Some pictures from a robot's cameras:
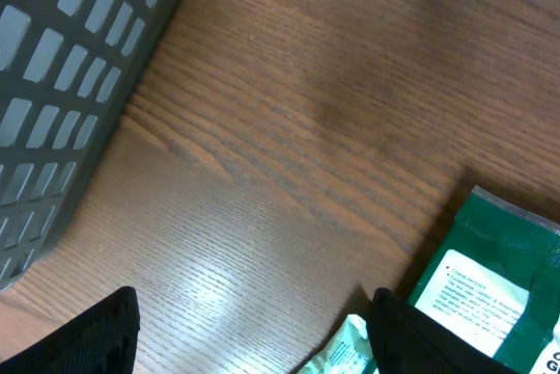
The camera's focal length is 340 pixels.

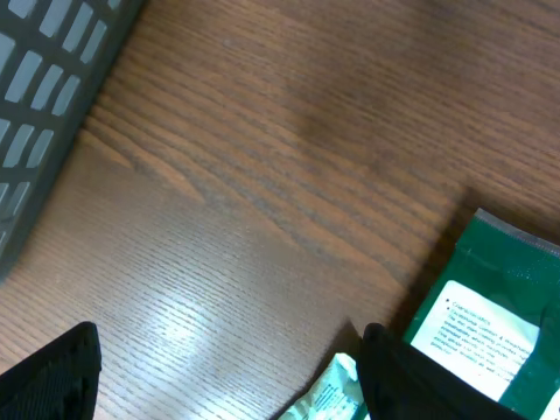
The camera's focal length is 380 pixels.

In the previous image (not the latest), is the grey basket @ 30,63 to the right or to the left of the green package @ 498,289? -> left
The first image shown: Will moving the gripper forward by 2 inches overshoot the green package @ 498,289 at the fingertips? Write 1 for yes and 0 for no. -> 0
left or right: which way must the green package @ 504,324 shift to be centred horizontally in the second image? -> left
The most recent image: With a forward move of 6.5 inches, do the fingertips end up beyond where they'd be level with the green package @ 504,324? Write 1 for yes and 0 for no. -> 1
